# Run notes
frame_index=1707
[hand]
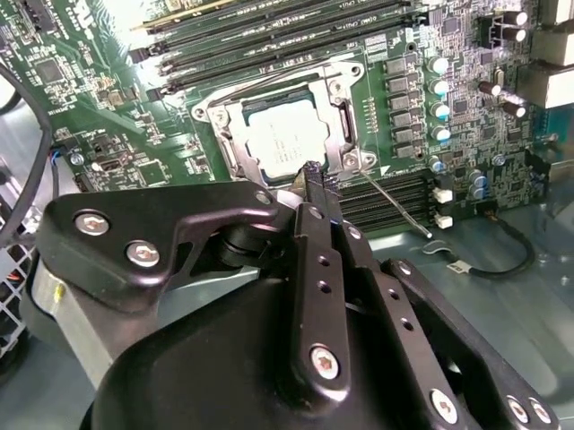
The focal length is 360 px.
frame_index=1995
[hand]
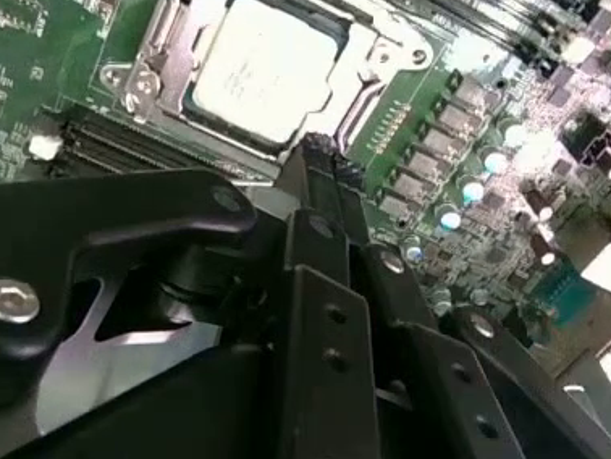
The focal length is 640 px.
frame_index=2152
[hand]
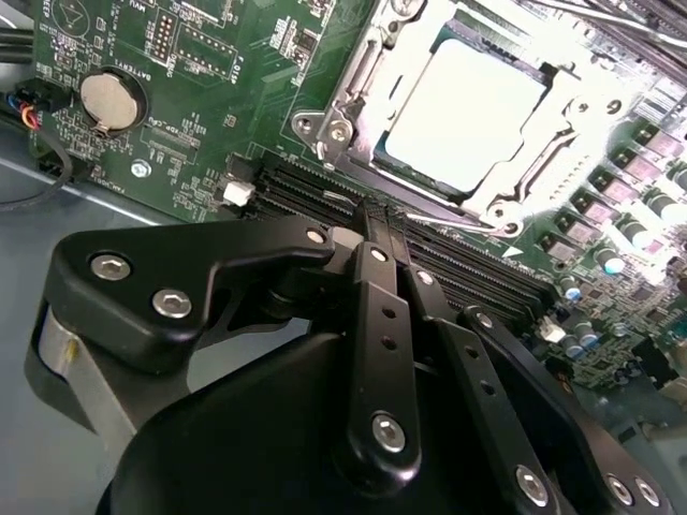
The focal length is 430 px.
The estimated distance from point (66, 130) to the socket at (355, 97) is 4 inches.
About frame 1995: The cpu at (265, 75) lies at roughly 9 inches from the camera.
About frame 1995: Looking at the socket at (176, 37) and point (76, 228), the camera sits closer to point (76, 228).
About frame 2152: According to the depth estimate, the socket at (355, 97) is 6 inches from the camera.
